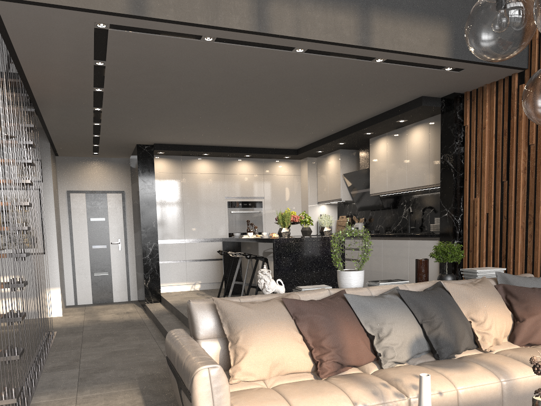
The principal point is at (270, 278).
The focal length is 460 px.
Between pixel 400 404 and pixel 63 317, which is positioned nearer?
pixel 400 404

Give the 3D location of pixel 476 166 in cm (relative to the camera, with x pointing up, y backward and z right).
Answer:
(117, -485, 216)

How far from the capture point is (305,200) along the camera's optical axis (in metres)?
8.50

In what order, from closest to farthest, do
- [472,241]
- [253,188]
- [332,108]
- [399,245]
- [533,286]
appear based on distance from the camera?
[533,286]
[472,241]
[332,108]
[399,245]
[253,188]

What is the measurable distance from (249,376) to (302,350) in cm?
36

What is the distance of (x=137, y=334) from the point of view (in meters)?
5.77

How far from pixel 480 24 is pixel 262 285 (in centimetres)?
215

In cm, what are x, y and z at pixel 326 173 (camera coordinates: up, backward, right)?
(182, -807, 98)

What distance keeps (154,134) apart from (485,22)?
564 centimetres

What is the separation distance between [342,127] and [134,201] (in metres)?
3.90

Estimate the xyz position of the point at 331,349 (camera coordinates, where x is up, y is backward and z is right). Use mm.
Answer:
(-415, -2711, 358)

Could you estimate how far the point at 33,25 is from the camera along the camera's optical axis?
310 cm

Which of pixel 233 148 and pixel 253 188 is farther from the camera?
pixel 253 188

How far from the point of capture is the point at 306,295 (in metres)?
3.14

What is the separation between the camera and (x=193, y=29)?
3.23 metres

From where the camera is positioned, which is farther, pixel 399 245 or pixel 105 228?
pixel 105 228

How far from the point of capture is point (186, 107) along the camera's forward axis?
5.19m

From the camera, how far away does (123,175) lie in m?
8.53

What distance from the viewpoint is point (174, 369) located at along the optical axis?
8.54ft

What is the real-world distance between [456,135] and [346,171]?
2.80 metres

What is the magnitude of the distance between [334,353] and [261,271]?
951 millimetres

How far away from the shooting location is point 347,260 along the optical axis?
724 centimetres

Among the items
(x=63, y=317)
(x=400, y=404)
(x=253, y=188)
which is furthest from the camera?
(x=253, y=188)
